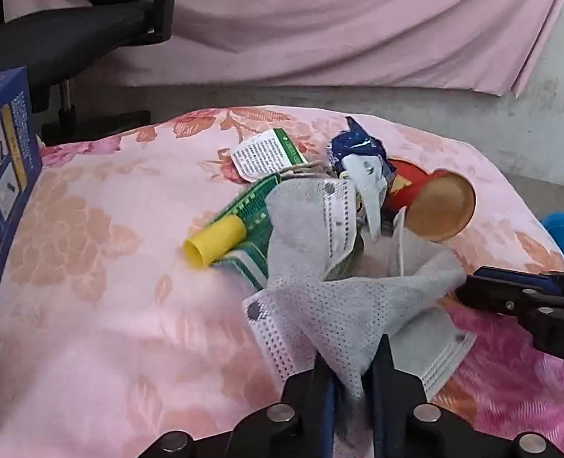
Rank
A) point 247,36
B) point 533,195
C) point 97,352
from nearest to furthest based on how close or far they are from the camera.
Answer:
point 97,352 < point 247,36 < point 533,195

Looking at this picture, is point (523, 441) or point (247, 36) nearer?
point (523, 441)

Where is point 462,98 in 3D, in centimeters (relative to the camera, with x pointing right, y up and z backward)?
(66.7, 52.1, -114.4)

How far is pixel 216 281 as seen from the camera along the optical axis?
153 mm

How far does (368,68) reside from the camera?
98.3 cm

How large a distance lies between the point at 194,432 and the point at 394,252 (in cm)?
11.0

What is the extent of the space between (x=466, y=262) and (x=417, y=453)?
0.17 metres

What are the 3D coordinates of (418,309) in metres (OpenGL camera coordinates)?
(0.052, -0.031, -0.123)

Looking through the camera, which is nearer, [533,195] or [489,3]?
[489,3]

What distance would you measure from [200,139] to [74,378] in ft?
0.64

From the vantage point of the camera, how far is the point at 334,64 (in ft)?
3.18

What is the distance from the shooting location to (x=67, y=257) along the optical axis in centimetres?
14.8

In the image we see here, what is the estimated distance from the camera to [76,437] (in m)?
0.09

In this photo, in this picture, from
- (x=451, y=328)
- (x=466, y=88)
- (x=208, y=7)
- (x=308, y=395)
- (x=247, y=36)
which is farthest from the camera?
(x=466, y=88)

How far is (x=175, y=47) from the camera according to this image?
85.5 cm

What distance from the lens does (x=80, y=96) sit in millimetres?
956

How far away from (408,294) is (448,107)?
1.30 meters

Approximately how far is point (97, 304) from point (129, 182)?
87 millimetres

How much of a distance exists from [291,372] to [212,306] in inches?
1.90

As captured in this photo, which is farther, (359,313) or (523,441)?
(359,313)

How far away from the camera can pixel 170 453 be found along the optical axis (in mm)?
63

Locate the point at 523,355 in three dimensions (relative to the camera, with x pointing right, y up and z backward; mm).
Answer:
(127, -67, -144)

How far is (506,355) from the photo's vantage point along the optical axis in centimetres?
14.3
